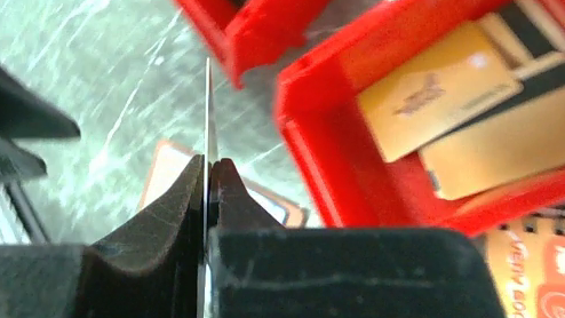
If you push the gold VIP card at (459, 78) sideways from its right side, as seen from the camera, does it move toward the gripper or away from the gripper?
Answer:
toward the gripper
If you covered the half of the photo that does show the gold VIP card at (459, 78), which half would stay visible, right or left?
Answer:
left
